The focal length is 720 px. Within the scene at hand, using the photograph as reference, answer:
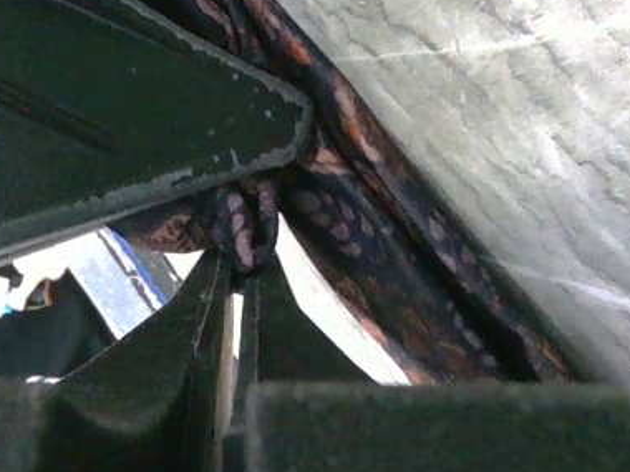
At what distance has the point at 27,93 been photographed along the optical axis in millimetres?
113

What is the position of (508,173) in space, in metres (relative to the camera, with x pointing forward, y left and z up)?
(0.107, -0.028, 0.009)

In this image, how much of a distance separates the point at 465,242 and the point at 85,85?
70 mm

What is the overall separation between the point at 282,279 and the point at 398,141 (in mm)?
31

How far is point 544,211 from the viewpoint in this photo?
0.106 metres

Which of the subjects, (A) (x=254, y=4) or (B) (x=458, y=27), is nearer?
(B) (x=458, y=27)

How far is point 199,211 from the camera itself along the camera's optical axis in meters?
0.133

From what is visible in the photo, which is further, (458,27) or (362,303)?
(362,303)

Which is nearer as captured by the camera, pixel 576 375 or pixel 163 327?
pixel 163 327

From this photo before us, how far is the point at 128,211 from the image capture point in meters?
0.118

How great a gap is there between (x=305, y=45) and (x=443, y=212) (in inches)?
1.50

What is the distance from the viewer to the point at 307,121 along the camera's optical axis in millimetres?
129

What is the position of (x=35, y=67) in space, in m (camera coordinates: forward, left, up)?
(0.115, 0.047, 0.028)

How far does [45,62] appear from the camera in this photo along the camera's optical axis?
115 mm

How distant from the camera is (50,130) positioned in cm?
11.6

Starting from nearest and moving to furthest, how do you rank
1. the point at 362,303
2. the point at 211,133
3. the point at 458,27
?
the point at 458,27 < the point at 211,133 < the point at 362,303

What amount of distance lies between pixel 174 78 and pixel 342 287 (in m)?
0.054

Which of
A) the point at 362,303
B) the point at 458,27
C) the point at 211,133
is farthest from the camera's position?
the point at 362,303

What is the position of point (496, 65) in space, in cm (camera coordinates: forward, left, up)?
(9.5, -2.4, 2.3)

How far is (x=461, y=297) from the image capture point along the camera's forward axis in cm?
12.9

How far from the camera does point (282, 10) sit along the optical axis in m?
0.127

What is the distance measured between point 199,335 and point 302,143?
4.6cm

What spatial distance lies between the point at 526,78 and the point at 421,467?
0.232ft
